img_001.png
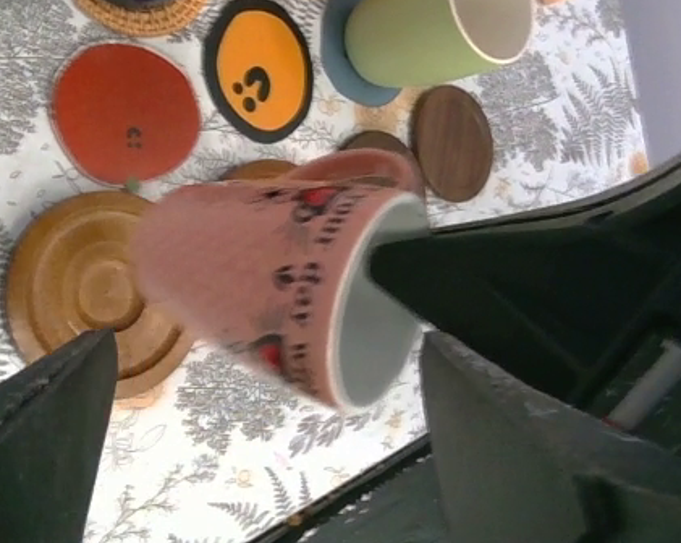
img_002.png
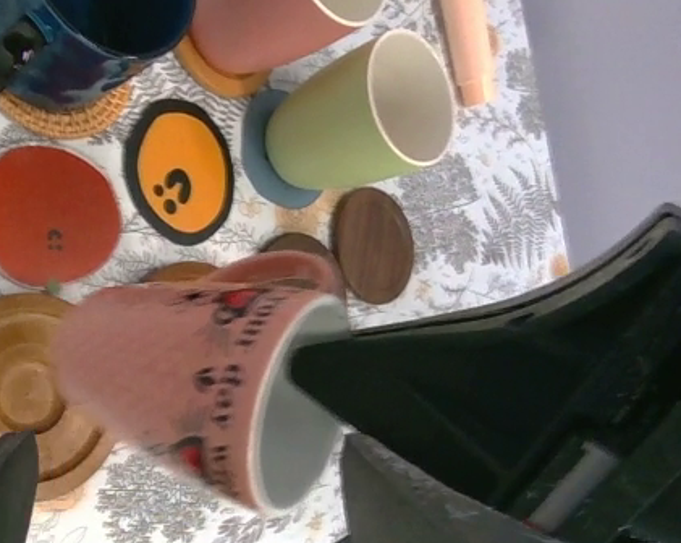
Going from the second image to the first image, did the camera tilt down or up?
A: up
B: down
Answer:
B
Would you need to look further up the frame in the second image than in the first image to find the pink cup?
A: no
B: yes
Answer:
A
